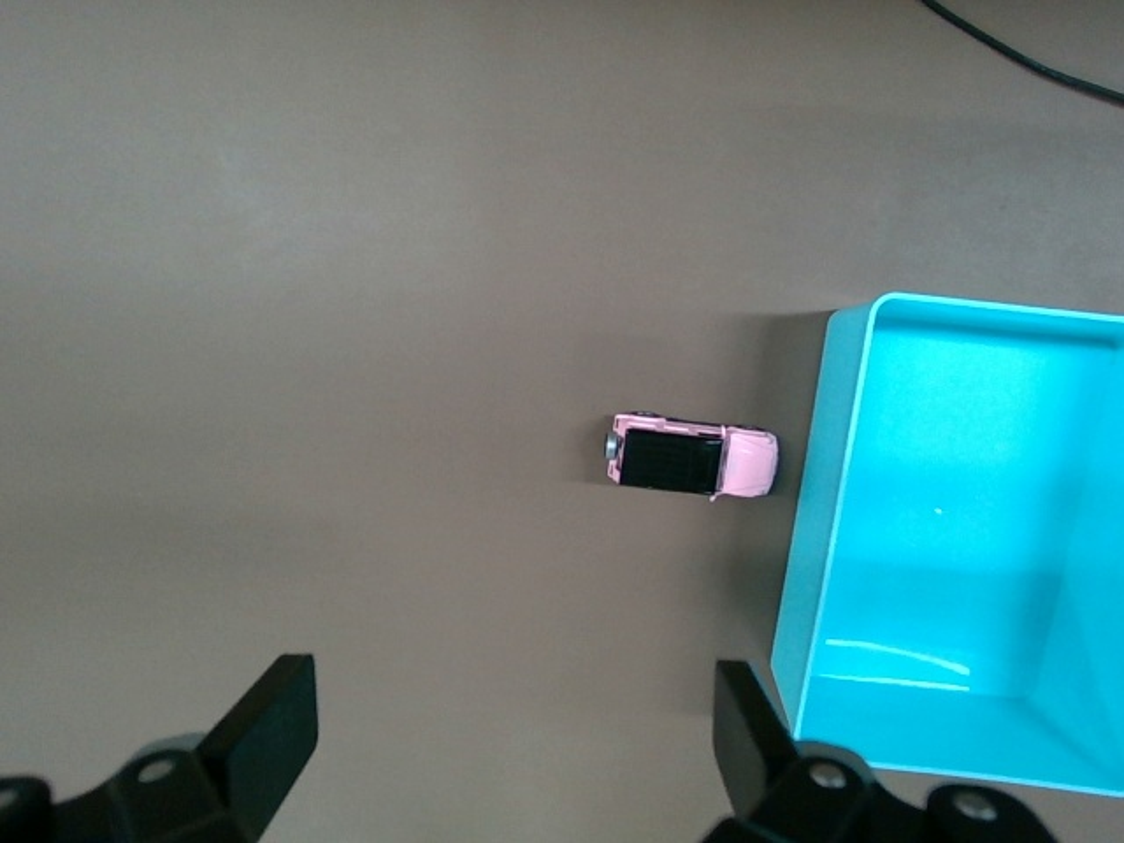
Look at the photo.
Q: What width must the gripper clear to close on the pink jeep toy in cm? A rough figure will do. Tell me briefly.
A: 5 cm
Q: How much is the distance from the turquoise bin @ x=951, y=641 to the pink jeep toy @ x=654, y=452 in cm? A rough figure will do. Tell me briefly.
A: Roughly 30 cm.
Q: how long is the pink jeep toy
Measure in cm. A rough figure will do. Tell me briefly.
A: About 13 cm, I think.
